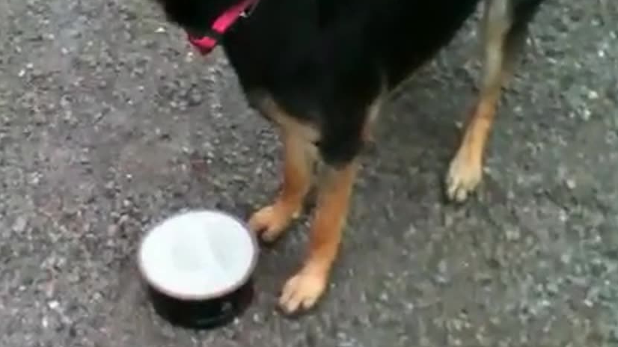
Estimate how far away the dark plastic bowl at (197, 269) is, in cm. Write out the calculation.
Endpoints: (136, 262), (257, 262)
Physical span ≈ 23.1 cm
Span in pixels = 257 - 136 = 121 px
Focal length ≈ 1240 px
Distance = focal length × physical span / span in pixels = 1240 × 23.1 / 121 = 236.7 cm
